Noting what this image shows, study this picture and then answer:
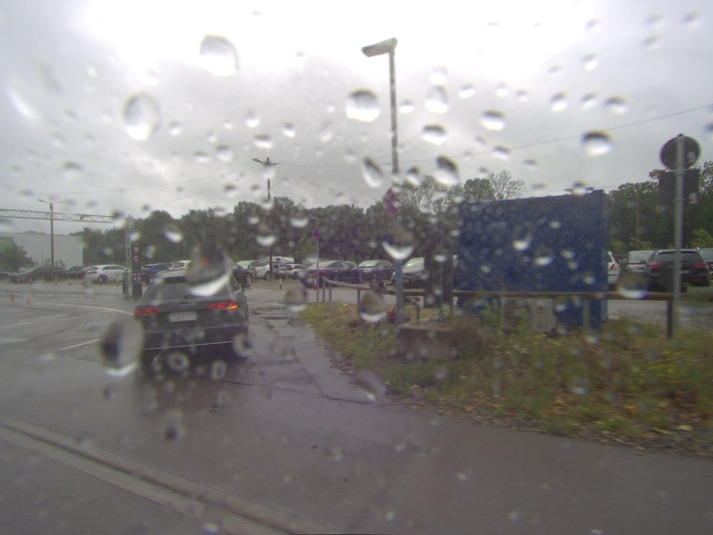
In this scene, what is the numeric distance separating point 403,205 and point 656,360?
3.48 m

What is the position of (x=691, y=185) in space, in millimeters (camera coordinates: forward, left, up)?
(5748, -4234, 992)

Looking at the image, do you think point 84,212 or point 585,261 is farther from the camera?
point 84,212

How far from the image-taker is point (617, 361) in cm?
513

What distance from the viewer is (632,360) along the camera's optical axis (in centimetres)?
494

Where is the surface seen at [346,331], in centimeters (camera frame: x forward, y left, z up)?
(843, 19, -119)

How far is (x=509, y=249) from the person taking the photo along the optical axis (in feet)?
26.5

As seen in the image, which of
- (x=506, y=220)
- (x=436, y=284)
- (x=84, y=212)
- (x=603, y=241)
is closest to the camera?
(x=436, y=284)

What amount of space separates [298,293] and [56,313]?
356 inches

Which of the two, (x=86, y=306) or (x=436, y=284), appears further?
(x=86, y=306)

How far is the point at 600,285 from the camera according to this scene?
7298 mm

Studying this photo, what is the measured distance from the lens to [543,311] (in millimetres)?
7150

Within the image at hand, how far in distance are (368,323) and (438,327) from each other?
281 cm

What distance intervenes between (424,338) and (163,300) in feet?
12.1

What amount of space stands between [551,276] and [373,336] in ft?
10.6

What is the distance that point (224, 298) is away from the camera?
6.40 meters

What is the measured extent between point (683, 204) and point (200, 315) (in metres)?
6.57

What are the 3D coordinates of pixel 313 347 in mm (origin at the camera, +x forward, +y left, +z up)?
(7755, 760, -1365)

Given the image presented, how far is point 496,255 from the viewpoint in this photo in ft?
26.8

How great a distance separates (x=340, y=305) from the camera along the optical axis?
12.7m

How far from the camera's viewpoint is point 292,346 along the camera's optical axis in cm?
784

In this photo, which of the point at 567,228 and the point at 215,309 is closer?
the point at 215,309

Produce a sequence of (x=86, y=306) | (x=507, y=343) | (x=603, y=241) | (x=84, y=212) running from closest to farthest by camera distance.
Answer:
1. (x=507, y=343)
2. (x=603, y=241)
3. (x=86, y=306)
4. (x=84, y=212)
